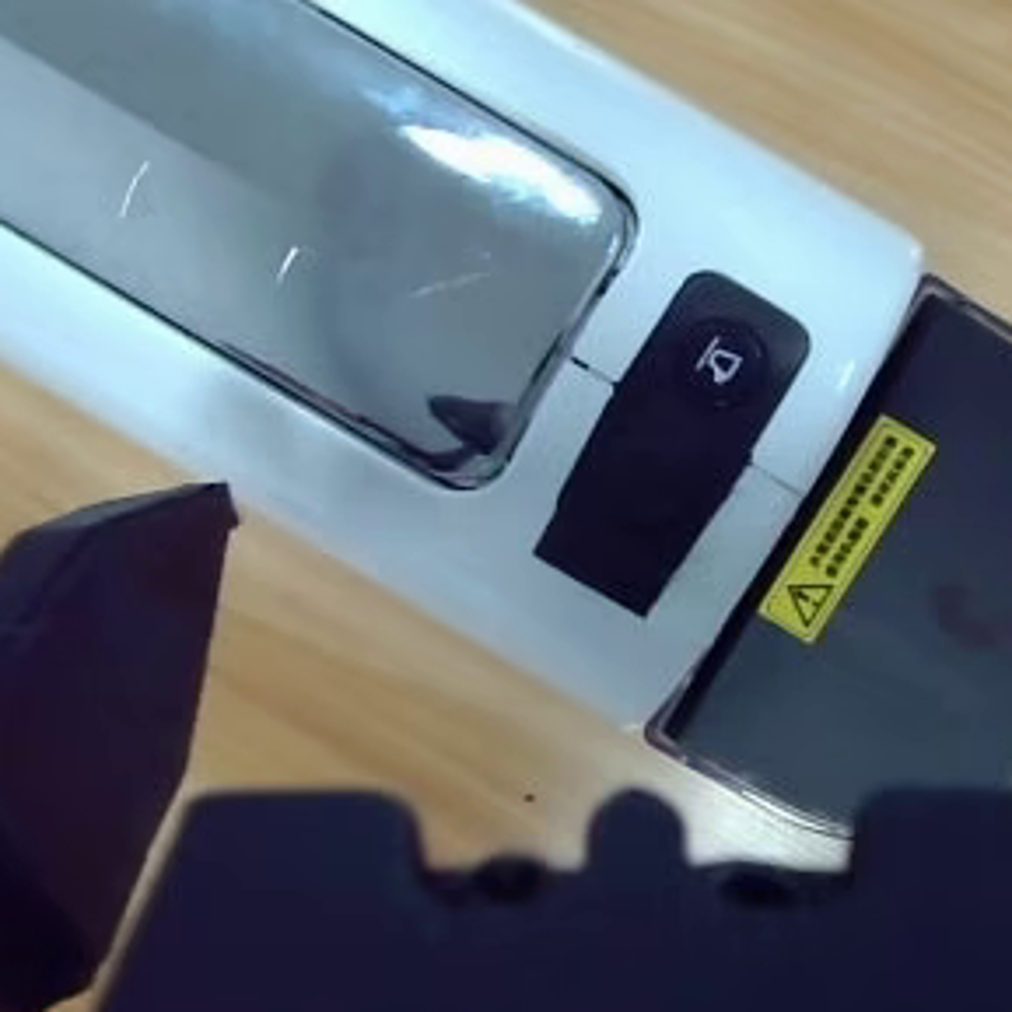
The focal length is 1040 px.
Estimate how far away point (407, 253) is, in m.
0.147
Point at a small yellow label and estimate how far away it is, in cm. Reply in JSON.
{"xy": [877, 477], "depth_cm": 19.8}
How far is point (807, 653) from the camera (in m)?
0.200
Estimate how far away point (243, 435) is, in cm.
16.1
